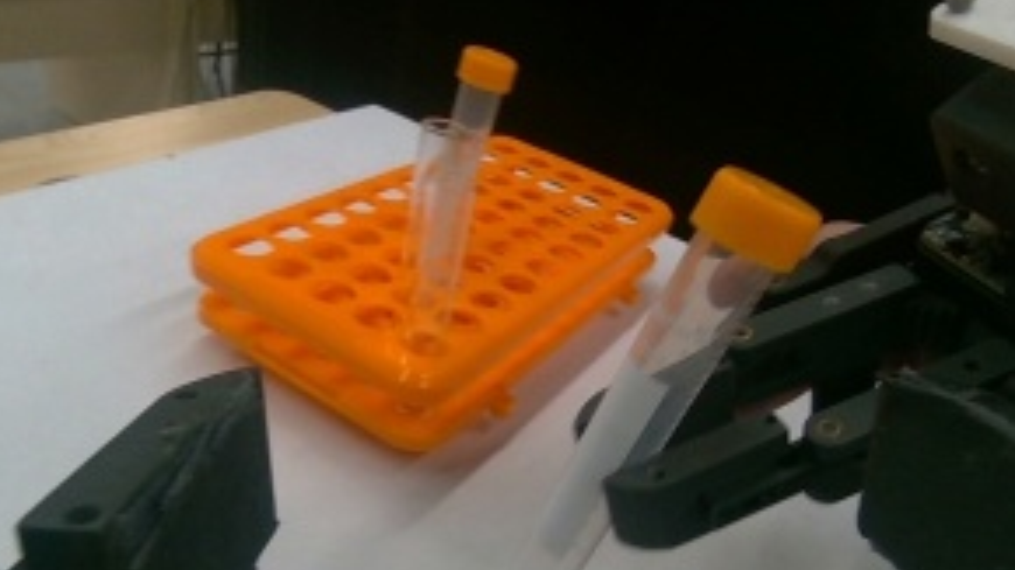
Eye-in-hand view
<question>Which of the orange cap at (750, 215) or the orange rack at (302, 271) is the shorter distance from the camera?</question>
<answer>the orange cap</answer>
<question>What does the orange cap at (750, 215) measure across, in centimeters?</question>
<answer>1.4 cm</answer>
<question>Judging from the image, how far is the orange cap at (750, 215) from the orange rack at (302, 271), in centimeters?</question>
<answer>21.3 cm</answer>
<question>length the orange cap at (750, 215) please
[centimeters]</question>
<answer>2.0 cm</answer>
